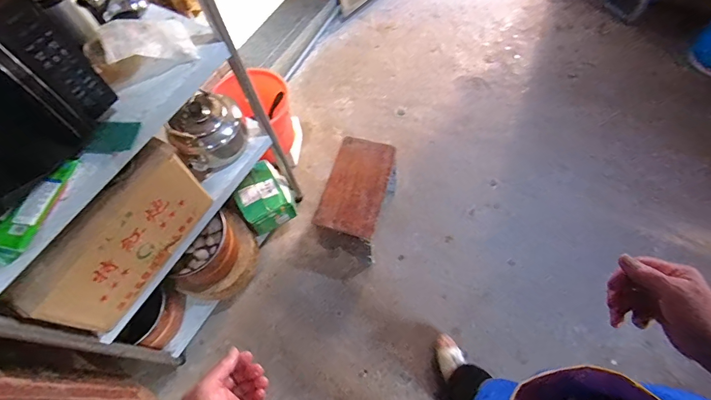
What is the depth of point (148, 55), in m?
0.839
